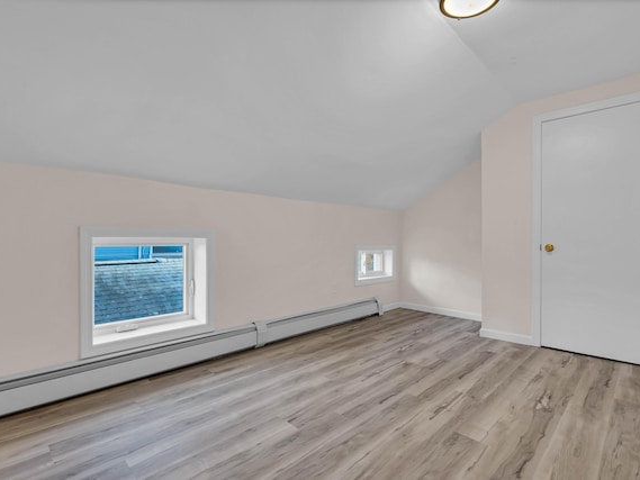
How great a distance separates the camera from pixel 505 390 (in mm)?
2041

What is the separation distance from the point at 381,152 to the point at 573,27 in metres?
1.46

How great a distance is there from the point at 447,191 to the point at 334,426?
3.21 meters

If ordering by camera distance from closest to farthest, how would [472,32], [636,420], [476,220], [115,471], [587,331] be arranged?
[115,471]
[636,420]
[472,32]
[587,331]
[476,220]

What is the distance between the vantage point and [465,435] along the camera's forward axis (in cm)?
156

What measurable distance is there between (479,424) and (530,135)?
2.49m

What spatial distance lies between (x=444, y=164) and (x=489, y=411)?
2626 mm

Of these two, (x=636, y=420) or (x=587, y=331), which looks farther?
(x=587, y=331)

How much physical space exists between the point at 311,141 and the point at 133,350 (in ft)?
6.11

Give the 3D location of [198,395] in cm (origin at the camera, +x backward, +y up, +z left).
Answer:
(-192, -90, 71)

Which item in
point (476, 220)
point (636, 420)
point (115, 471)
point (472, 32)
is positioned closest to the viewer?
point (115, 471)

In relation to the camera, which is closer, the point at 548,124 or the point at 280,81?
the point at 280,81

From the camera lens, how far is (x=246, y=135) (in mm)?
2175

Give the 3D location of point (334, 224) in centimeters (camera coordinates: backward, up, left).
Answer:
(-359, 17, -16)

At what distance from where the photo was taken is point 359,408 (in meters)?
1.80

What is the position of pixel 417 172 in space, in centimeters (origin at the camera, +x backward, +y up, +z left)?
(-361, 73, -106)

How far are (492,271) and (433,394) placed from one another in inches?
64.5

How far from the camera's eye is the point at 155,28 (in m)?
1.41

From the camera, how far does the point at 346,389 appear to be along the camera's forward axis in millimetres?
2022

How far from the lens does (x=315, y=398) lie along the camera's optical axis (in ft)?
6.25

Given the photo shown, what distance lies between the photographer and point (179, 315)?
2.54m

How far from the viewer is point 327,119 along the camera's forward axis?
2328 mm

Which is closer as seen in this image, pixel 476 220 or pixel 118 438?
pixel 118 438
